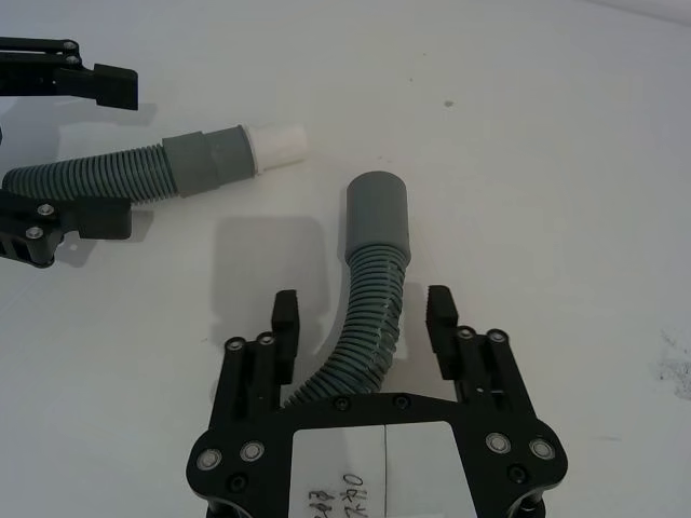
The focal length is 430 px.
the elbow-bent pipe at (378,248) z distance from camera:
0.15 meters.
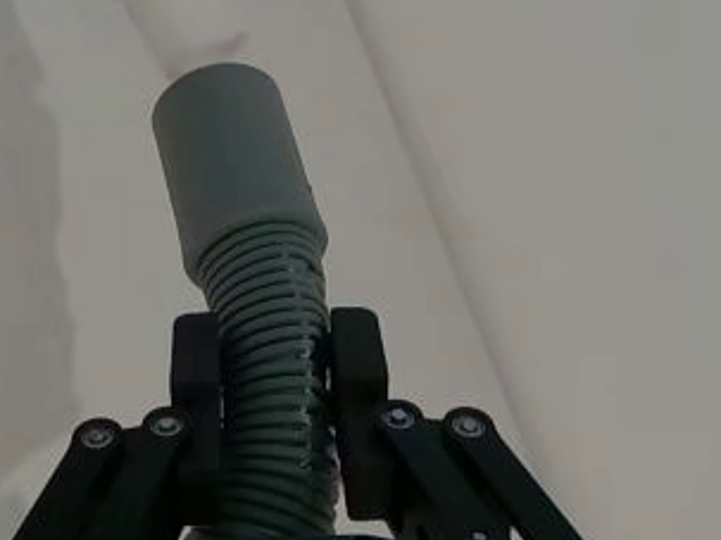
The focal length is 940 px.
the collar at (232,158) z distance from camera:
0.17 meters.
